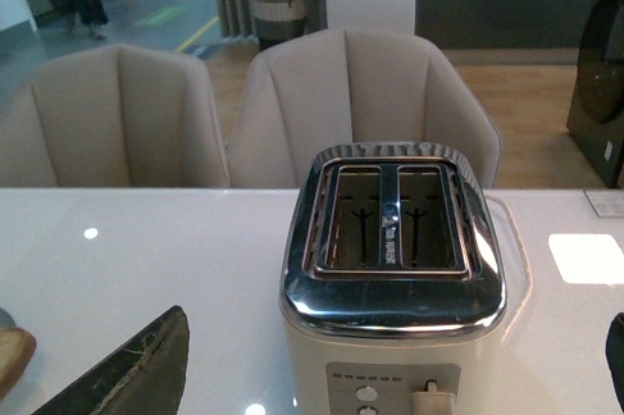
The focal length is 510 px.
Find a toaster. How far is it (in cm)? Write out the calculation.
Location: (394, 284)
Edges: (281, 308), (504, 308)
Size in the image = 504 - 281 = 223 px
Physical size ~ 14.0 cm
Depth = focal length * physical size / size in the image = 510 * 14.0 / 223 = 32.0 cm
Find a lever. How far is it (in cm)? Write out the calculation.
Location: (433, 406)
Edges: (411, 410), (452, 410)
Size in the image = 452 - 411 = 41 px
Physical size ~ 2.6 cm
Depth = focal length * physical size / size in the image = 510 * 2.6 / 41 = 32.3 cm
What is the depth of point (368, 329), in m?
0.31
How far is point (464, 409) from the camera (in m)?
0.34
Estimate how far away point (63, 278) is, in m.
0.64
